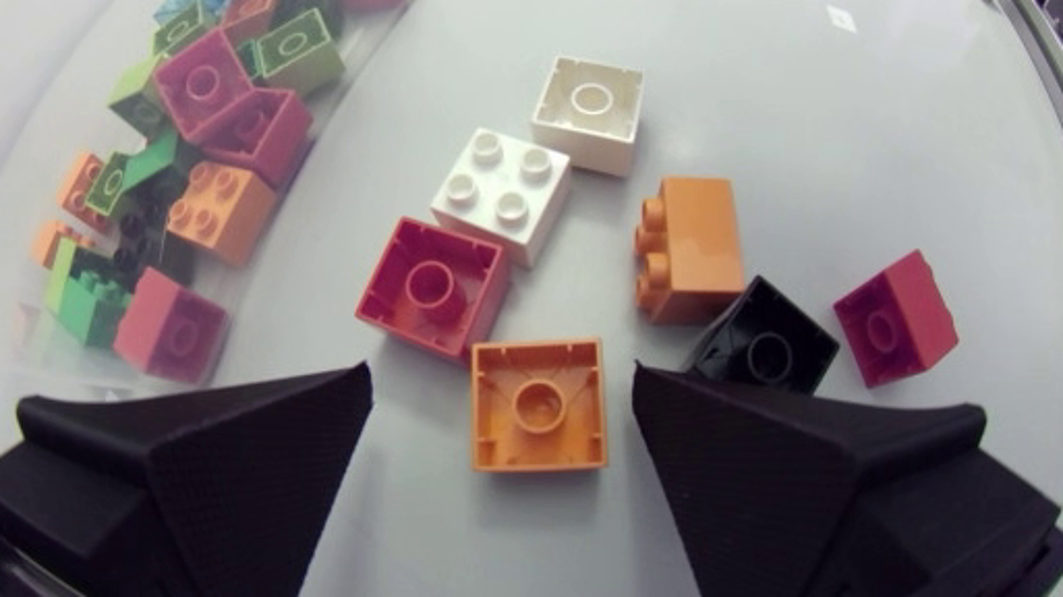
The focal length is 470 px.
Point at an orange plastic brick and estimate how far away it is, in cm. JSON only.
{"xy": [222, 208], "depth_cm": 13.1}
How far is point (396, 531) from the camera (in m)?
0.117
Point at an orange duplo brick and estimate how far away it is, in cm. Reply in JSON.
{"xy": [535, 380], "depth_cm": 10.9}
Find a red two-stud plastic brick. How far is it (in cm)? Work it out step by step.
Pixel: (434, 291)
Opposite edges: (413, 341), (461, 235)
Span in the image = sqrt((461 - 413)^2 + (341 - 235)^2) = 116 px
Physical span: about 3.2 cm
Depth = focal length * physical span / span in the image = 470 * 3.2 / 116 = 13.0 cm
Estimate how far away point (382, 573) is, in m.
0.112
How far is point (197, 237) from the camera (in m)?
0.124
